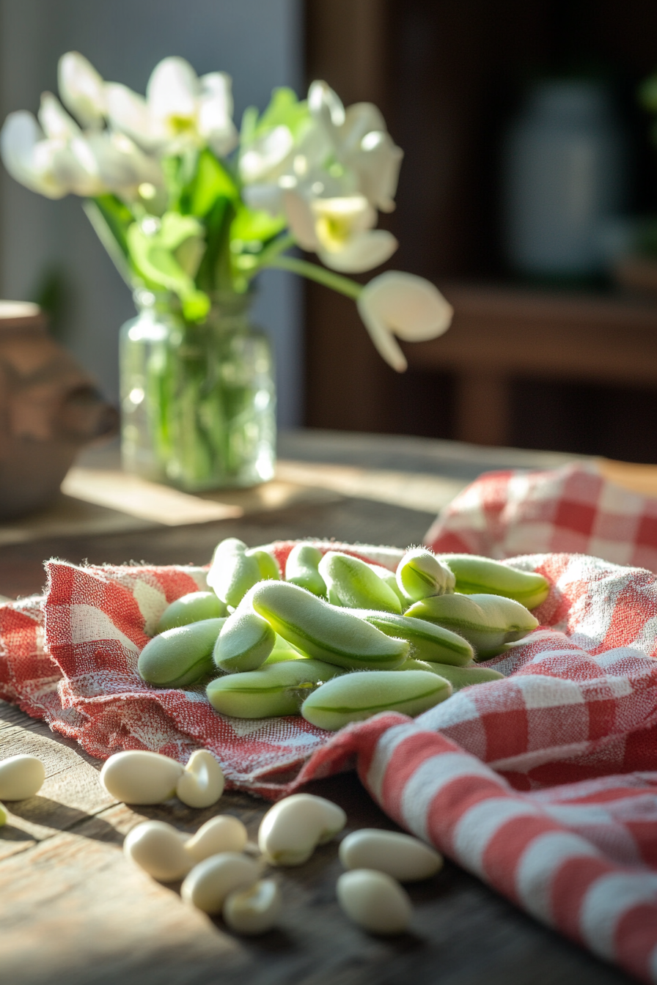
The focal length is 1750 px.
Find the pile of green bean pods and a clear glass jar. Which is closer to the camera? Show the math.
Pile of green bean pods: pixel (339, 632), depth ≈ 83.7 cm
Clear glass jar: pixel (197, 394), depth ≈ 134.2 cm
Compare the depths: 83.7 < 134.2
Closer: pile of green bean pods
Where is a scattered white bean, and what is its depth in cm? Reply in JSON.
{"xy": [389, 854], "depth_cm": 74.6}
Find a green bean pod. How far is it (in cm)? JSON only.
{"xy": [324, 629], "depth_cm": 83.9}
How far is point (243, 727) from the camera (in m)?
0.841
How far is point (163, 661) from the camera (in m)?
0.865
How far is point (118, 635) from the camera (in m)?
0.908
